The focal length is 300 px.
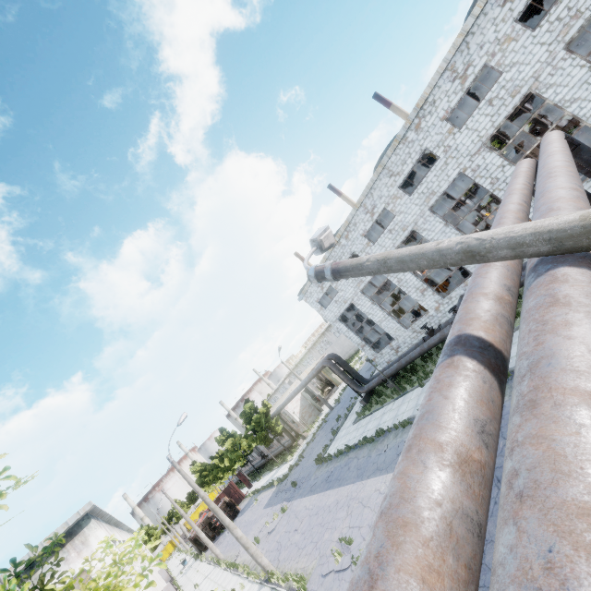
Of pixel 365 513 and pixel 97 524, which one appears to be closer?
pixel 365 513

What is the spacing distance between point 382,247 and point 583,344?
2237cm

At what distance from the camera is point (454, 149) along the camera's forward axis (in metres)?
17.4

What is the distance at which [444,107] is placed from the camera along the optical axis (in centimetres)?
1672

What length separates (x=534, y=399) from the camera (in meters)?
1.46

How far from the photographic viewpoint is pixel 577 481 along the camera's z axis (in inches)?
41.8

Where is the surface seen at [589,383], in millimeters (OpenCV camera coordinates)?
(1370, 411, 1377)

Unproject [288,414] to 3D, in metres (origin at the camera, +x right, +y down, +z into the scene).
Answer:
(-1.00, 17.10, 42.59)

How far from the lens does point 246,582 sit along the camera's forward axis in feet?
63.4

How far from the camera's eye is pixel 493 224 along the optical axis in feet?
18.6

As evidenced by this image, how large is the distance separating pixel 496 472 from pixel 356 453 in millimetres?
11730

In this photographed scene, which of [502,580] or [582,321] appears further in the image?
[582,321]

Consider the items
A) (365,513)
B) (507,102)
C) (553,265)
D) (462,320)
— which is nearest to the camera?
(553,265)

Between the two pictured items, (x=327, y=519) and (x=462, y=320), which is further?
(x=327, y=519)

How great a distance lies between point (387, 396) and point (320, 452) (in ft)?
28.6

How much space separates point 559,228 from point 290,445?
42.6 metres

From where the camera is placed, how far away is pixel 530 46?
45.4 feet

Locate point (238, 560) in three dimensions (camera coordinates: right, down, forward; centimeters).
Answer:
(-467, 2174, 2428)

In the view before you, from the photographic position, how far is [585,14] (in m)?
12.5

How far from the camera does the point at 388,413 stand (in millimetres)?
20109

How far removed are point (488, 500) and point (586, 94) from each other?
19855 mm

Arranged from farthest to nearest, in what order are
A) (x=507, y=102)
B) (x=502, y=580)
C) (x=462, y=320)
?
(x=507, y=102) → (x=462, y=320) → (x=502, y=580)

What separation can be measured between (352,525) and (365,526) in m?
1.20
